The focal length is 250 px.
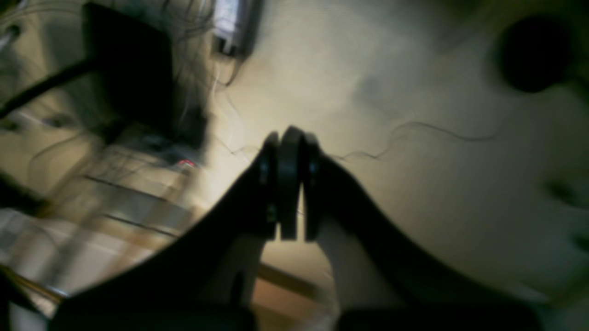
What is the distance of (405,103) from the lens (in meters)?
0.212
